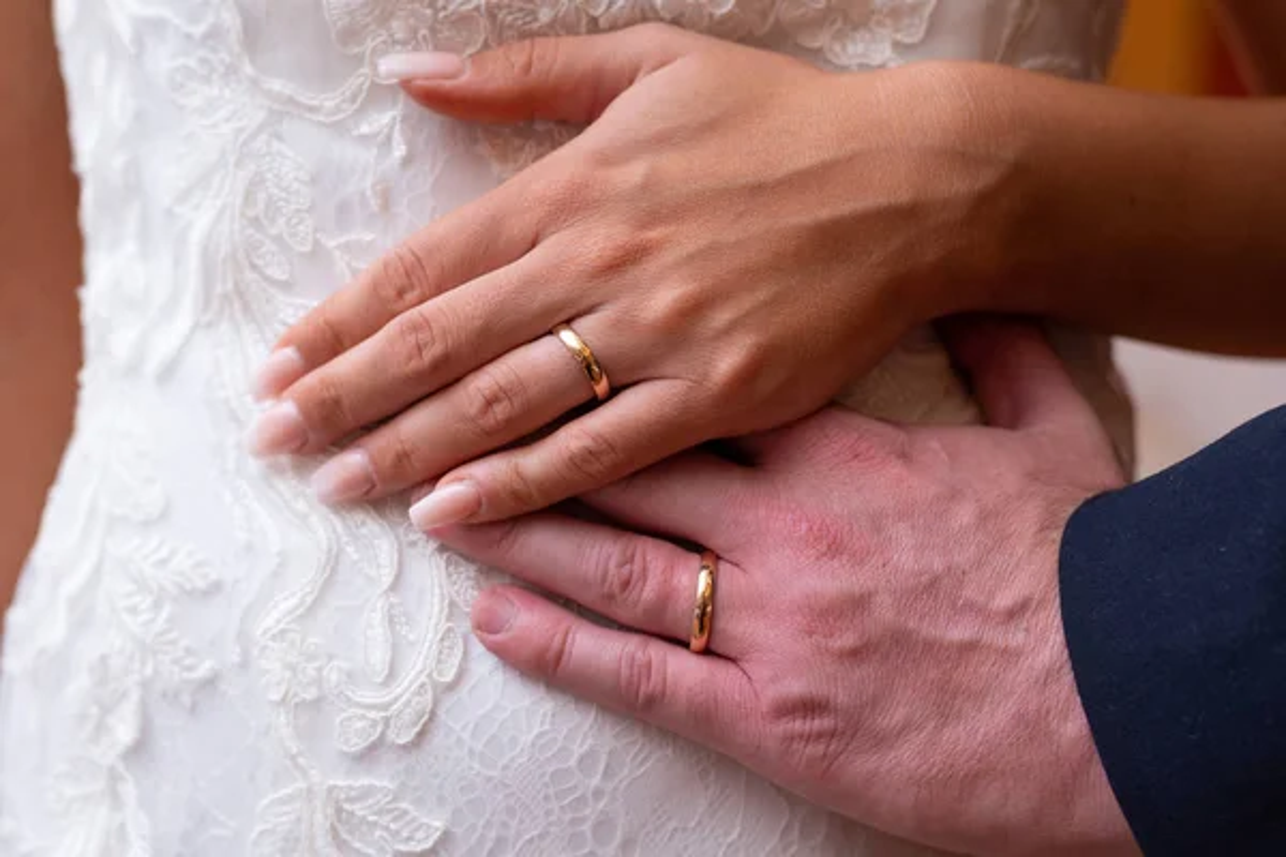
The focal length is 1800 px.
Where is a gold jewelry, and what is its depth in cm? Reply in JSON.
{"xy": [704, 603], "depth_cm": 37.2}
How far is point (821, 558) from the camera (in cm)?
36.9
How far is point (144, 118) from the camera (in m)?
0.404
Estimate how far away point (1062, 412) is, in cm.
39.6
